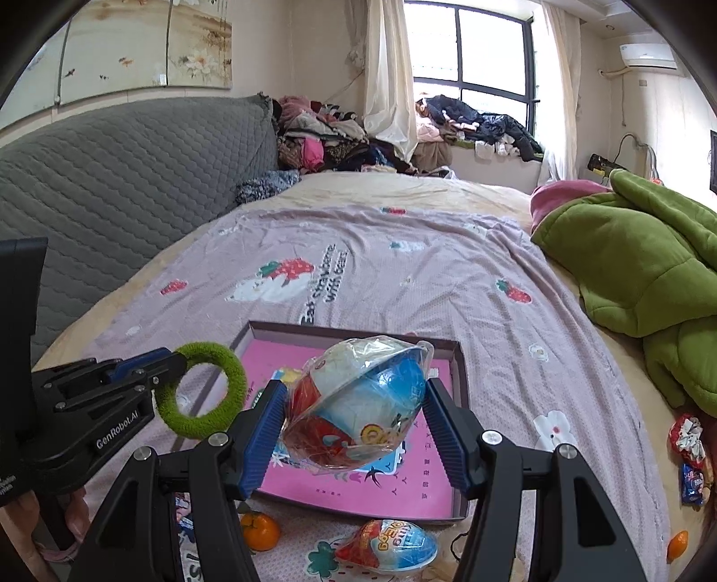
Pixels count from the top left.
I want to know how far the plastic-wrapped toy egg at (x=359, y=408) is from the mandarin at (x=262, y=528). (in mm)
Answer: 187
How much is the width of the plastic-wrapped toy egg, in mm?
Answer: 51
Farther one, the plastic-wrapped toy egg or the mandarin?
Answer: mandarin
